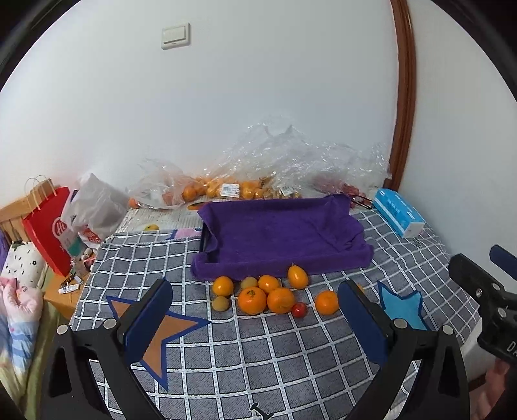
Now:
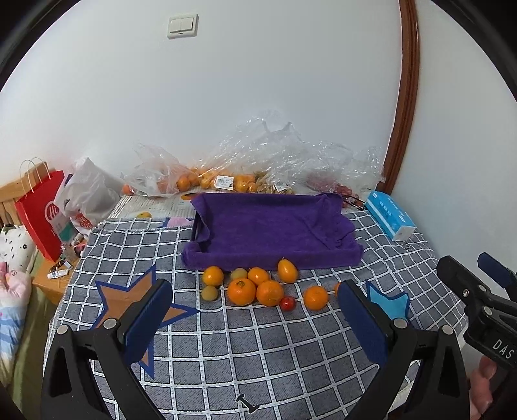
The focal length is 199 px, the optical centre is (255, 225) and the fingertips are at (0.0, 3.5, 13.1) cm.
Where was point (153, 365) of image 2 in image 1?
[166, 377]
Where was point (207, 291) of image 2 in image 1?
[217, 301]
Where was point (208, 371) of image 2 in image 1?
[221, 381]
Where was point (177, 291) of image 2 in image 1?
[188, 303]
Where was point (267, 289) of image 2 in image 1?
[277, 296]
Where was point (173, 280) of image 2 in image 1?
[184, 292]
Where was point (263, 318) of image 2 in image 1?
[275, 326]
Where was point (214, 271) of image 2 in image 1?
[223, 281]
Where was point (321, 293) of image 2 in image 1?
[333, 298]
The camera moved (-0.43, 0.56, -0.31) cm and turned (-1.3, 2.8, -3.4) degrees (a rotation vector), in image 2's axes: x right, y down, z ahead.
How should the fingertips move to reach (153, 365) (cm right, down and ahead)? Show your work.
Match in image 1: (166, 377)
Lens distortion: too large to triangulate
Estimated depth ≈ 19.0 cm
Right of the camera ≈ -13.6 cm
Down from the camera ≈ 18.6 cm
From the fingertips = (right, down, depth) - fingertips = (-13.6, 18.6, 19.0) - (0.0, 3.5, 13.1) = (-13.6, 15.1, 5.9) cm
Between the fingers? no
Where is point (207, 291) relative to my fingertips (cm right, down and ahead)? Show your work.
Match in image 1: (217, 301)
Lens distortion: small
With the camera's turn undone = (217, 301) rotated by (1.3, -2.8, 3.4) degrees = (203, 294)
Disparity in x = 203 - 207 = -4 px, too small to triangulate
Estimated depth ≈ 28.7 cm
Right of the camera ≈ -7.4 cm
Down from the camera ≈ 10.1 cm
From the fingertips = (right, down, depth) - fingertips = (-7.4, 10.1, 28.7) - (0.0, 3.5, 13.1) = (-7.4, 6.6, 15.6) cm
Between the fingers? no
